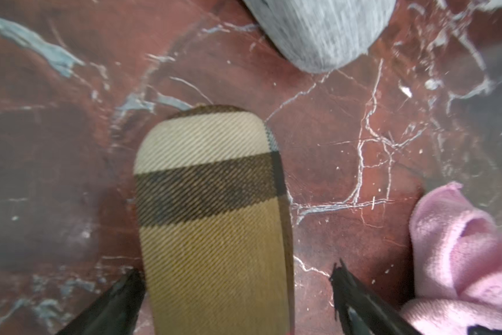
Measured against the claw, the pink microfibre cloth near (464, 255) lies right.
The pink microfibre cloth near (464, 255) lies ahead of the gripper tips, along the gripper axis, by 0.032 m.
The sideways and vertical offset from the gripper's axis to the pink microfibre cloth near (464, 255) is 0.159 m right and 0.026 m down.
